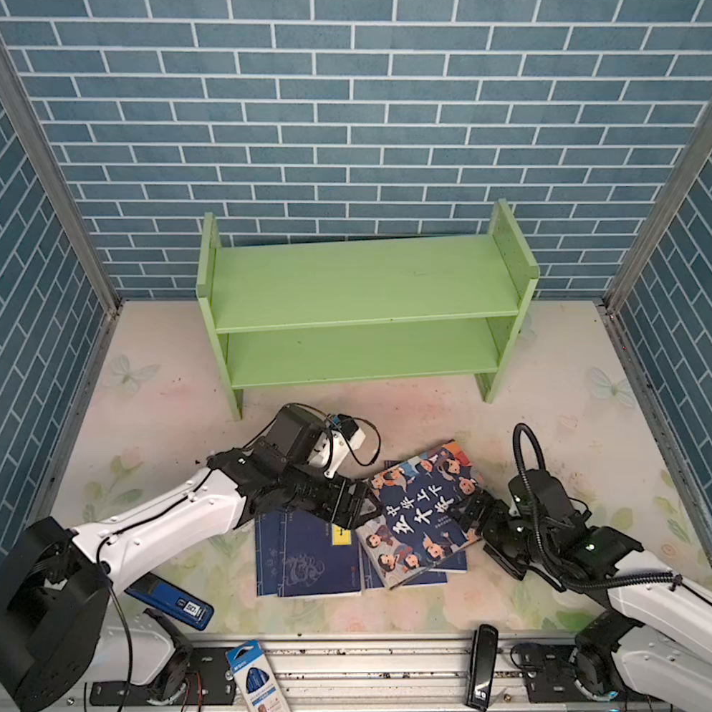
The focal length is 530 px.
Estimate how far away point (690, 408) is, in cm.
101.5
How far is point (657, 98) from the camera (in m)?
0.92
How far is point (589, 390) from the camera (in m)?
1.10
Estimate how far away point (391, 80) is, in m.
0.89
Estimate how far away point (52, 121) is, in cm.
95.4
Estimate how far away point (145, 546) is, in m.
0.48
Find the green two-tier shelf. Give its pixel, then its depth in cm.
(291, 314), 82.9 cm
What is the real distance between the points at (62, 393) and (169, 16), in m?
0.73
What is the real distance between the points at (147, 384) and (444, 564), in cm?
68.1
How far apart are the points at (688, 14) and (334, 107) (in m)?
0.57
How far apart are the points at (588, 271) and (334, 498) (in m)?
0.86
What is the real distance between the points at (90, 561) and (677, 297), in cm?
110.8
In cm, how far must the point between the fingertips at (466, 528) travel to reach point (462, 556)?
4.4
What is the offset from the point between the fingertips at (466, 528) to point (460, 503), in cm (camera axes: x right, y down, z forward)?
-1.8, -5.1, -3.7
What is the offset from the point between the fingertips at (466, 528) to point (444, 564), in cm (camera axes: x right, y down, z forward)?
-4.3, 4.5, -3.6
